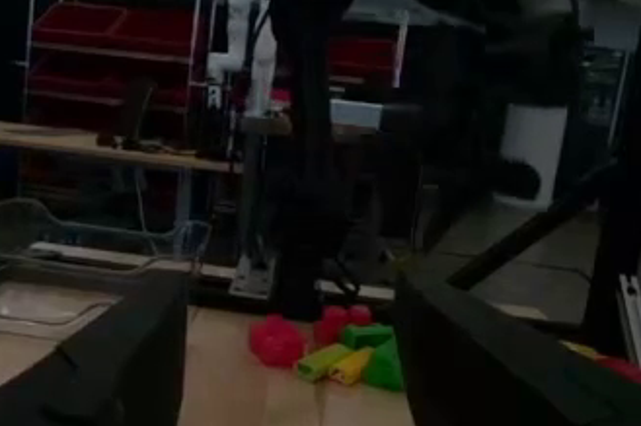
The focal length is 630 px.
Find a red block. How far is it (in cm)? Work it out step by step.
Pixel: (277, 343)
Edge pixels: (260, 323), (293, 362)
Span in the image = sqrt((293 - 260)^2 + (362 - 323)^2) = 51 px
Real span ≈ 5.2 cm
Depth = focal length * real span / span in the image = 630 * 5.2 / 51 = 64.2 cm
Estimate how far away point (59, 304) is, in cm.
72.7
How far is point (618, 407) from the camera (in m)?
0.062
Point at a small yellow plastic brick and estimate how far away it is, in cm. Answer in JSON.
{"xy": [345, 370], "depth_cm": 61.6}
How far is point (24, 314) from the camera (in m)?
0.690
